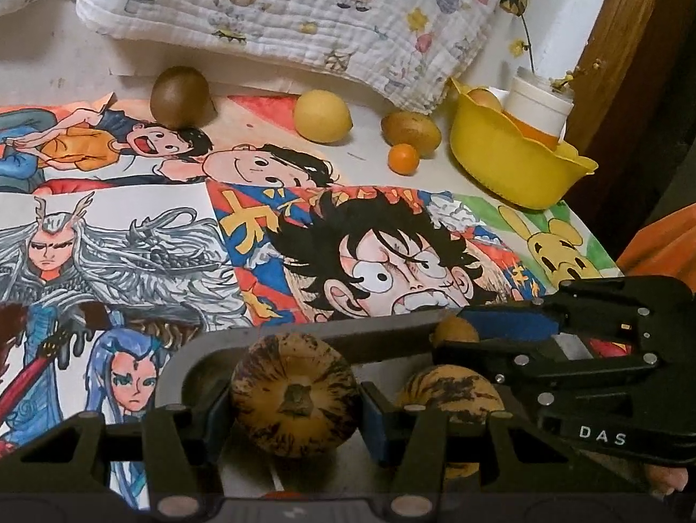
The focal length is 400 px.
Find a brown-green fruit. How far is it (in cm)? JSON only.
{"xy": [295, 397], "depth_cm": 13.6}
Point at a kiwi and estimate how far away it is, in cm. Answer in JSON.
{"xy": [179, 94], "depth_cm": 31.9}
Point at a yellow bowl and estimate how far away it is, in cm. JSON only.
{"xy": [516, 167], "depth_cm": 38.6}
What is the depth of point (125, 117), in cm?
33.5
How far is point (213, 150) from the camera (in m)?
0.335
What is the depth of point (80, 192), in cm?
24.8
